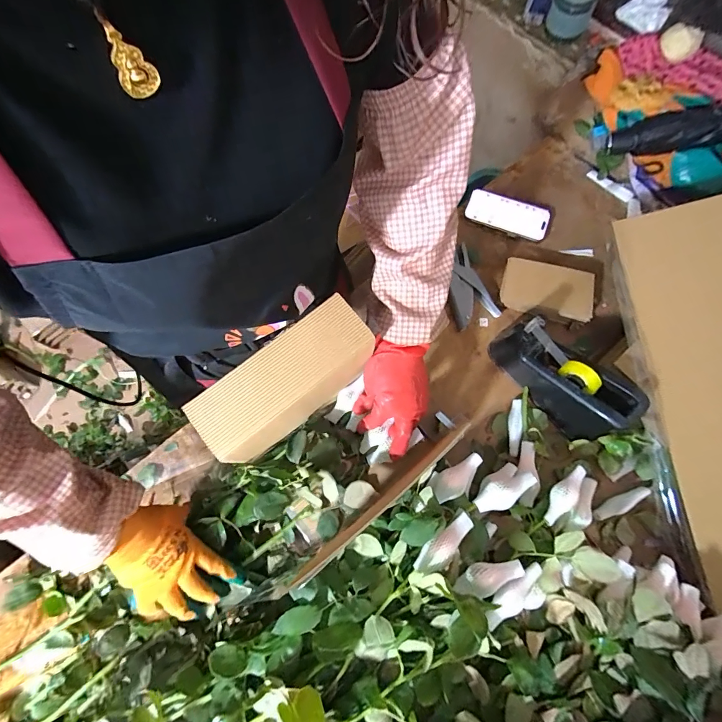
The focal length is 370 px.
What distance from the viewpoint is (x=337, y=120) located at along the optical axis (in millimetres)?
238

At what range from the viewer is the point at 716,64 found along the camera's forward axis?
61.3 cm

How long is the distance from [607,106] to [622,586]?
2.465 feet

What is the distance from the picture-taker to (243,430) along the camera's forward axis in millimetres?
387

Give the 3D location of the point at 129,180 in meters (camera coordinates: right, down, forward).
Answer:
(-0.119, -0.093, 0.189)

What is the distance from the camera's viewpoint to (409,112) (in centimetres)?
32.0

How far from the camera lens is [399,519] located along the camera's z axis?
0.446 metres

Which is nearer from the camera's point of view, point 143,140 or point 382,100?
point 143,140

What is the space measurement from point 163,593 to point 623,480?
24.98 inches

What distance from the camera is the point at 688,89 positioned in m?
0.604

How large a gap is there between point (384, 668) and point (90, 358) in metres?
1.550

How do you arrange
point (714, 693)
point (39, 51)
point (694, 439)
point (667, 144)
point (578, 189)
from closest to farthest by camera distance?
point (39, 51) → point (714, 693) → point (667, 144) → point (578, 189) → point (694, 439)

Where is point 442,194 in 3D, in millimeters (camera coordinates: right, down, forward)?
(84, -172, 381)

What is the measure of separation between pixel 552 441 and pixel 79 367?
1.654 meters

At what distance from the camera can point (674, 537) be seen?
1.636 ft

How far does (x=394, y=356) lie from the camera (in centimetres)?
45.4

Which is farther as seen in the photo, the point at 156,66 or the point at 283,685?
the point at 283,685

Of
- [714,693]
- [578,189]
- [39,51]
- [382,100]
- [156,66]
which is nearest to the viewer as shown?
[39,51]

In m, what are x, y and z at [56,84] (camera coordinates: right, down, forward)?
(-0.127, -0.115, 0.154)

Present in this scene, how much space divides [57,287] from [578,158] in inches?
32.30

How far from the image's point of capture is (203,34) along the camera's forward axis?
173 mm

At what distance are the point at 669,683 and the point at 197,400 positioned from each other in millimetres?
564

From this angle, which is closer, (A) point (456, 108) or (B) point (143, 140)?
(B) point (143, 140)
